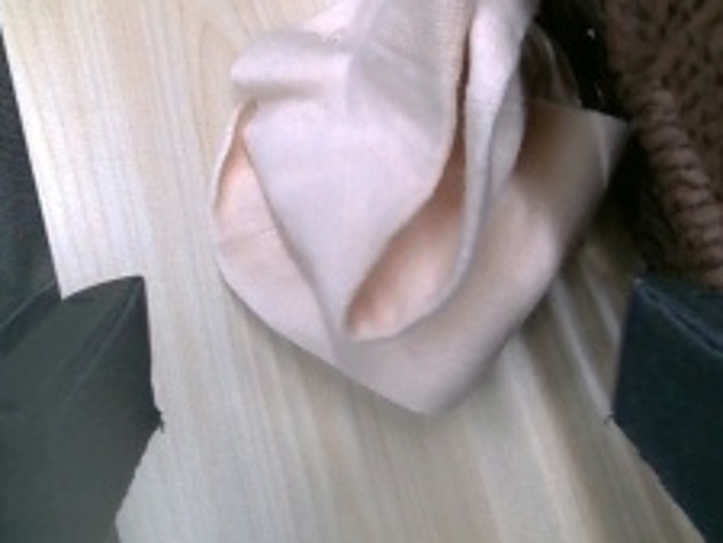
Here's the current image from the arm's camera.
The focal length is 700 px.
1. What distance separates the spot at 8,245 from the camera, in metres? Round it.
0.33 metres.
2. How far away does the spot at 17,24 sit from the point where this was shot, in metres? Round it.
0.23 metres.
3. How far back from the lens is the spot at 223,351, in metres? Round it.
0.21 metres.
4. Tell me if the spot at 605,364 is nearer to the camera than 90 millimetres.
Nope.
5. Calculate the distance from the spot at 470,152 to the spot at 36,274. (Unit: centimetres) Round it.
27 centimetres.
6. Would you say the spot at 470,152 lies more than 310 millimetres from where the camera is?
Nope.
